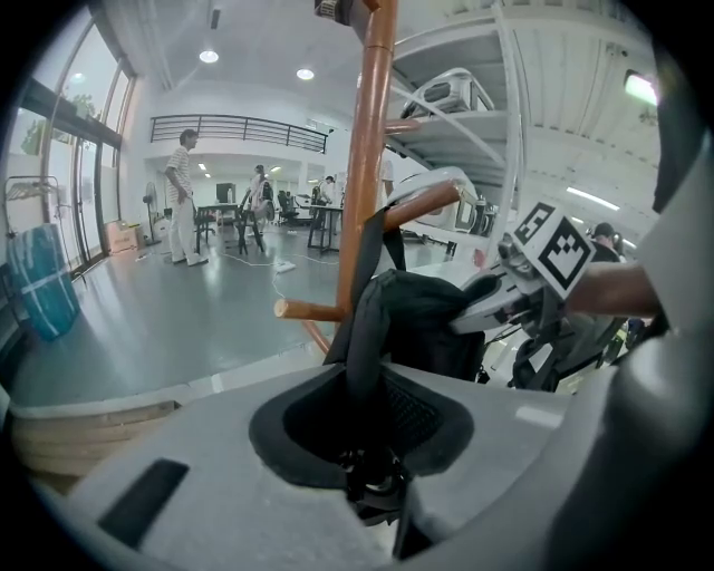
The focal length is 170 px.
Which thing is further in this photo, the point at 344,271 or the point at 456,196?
the point at 344,271

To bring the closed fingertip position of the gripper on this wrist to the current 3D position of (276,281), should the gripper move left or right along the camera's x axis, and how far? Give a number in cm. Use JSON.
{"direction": "left", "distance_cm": 86.7}

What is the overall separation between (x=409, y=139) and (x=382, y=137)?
2.669 ft

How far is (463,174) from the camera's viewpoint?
1.674 ft

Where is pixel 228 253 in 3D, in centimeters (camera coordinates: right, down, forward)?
(-204.7, -45.2, 225.8)

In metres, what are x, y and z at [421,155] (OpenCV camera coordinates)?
(0.383, -0.772, 0.847)

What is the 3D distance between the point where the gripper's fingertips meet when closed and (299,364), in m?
0.908

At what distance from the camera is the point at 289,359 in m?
0.862

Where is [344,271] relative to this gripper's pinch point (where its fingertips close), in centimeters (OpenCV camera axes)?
(-2.3, -6.5, 7.2)

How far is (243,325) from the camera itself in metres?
1.045

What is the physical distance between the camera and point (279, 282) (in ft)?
5.414

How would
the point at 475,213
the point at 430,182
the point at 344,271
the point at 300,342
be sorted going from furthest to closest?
1. the point at 300,342
2. the point at 475,213
3. the point at 430,182
4. the point at 344,271

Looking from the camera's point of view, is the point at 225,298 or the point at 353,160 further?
the point at 225,298

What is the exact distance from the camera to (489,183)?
97.4 cm

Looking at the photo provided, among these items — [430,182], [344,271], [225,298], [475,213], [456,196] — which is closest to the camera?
[456,196]

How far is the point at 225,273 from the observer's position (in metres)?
1.670

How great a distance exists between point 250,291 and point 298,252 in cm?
131.6

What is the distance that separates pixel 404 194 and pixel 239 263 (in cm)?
220.7

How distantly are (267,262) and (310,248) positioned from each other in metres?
0.970

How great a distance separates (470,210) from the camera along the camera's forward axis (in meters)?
0.637

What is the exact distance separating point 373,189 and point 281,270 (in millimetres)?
1977

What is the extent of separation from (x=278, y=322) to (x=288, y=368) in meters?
0.405

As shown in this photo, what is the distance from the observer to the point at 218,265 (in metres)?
1.831

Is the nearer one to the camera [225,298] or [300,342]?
[300,342]

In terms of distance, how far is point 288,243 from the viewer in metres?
3.051

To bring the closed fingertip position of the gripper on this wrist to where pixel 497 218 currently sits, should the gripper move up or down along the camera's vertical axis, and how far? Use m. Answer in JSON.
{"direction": "up", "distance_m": 0.228}

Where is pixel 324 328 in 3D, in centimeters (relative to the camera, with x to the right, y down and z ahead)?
(-23.3, 31.8, 112.2)
